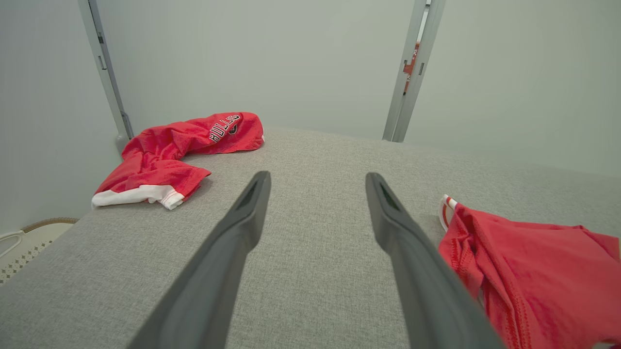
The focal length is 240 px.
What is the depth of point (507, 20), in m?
0.626
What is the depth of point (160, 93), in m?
0.855
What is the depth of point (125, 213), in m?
0.276
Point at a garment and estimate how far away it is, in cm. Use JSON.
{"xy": [152, 177], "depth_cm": 28.2}
